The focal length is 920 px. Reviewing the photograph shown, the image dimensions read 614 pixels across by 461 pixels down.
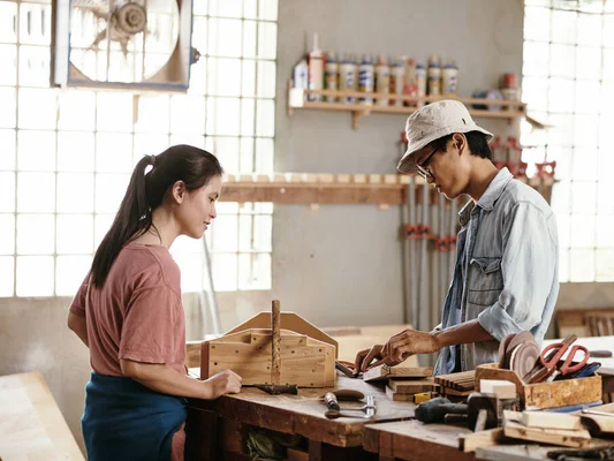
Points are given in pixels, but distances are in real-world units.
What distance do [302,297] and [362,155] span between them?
109cm

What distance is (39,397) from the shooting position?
526 cm

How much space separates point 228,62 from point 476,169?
3347 millimetres

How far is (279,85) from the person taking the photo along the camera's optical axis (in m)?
6.18

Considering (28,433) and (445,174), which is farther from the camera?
(28,433)

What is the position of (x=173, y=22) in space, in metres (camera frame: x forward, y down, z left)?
(4.86, -1.10, 0.71)

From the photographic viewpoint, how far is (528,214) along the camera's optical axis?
297cm

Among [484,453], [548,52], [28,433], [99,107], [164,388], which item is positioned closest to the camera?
[484,453]

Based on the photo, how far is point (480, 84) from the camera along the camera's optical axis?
687 centimetres

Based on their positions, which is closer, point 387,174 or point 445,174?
point 445,174

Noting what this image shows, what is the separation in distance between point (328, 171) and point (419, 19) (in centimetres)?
132

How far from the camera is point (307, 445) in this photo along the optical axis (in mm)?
2873

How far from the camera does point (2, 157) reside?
5589mm

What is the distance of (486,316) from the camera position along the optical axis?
292cm

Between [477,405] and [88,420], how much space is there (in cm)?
123

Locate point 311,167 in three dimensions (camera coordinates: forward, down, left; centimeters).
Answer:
(630, -43, -3)

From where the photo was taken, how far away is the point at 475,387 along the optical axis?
2.62 metres

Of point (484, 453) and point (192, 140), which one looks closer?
point (484, 453)

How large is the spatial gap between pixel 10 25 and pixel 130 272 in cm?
342

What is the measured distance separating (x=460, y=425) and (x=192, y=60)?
9.77 ft

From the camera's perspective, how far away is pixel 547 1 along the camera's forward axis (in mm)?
7227

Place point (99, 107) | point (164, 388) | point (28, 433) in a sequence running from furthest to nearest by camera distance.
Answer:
point (99, 107) > point (28, 433) > point (164, 388)

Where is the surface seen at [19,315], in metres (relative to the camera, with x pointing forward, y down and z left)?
(5.57, 0.51, 1.74)
